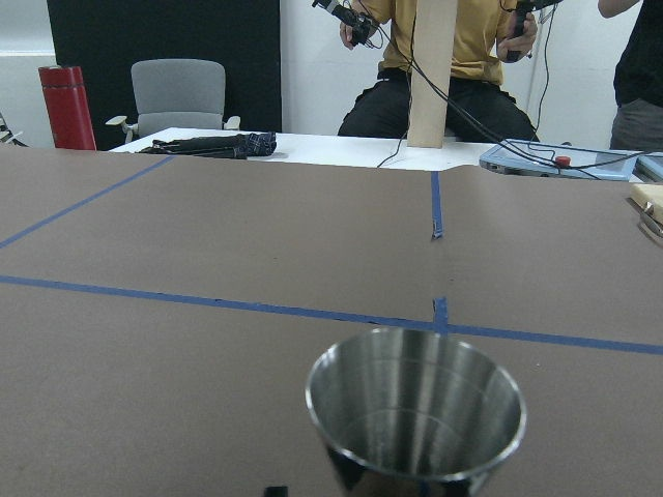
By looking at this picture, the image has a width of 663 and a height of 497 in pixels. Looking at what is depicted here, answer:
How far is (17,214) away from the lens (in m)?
0.526

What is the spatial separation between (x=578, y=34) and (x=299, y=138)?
5.426 ft

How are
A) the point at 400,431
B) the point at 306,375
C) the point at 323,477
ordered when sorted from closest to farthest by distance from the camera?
1. the point at 400,431
2. the point at 323,477
3. the point at 306,375

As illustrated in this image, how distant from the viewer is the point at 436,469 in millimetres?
133

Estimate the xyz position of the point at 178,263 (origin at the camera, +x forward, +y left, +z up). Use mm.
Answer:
(424, 135, -11)

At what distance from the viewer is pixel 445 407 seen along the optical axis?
130 millimetres

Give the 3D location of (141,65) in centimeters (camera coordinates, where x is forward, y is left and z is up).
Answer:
(228.1, 90.4, 88.0)

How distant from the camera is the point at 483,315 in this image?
1.155ft

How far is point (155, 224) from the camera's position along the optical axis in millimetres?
505

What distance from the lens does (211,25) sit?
7.526ft

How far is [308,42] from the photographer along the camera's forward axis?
7.829 ft

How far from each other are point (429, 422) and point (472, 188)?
1.739 feet

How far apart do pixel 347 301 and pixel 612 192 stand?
440 mm

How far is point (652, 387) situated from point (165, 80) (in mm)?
2430

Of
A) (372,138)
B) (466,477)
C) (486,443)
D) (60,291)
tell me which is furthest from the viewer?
(372,138)

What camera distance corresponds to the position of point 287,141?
4.348 ft

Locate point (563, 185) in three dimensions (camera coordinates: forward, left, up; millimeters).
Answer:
(642, -308, 87)

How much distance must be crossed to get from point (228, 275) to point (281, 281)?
0.152 ft

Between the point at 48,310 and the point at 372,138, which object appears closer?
the point at 48,310

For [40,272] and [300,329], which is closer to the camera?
[300,329]

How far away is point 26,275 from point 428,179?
1.581 ft

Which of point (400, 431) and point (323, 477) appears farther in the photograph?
point (323, 477)

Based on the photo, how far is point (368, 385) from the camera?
0.133 m
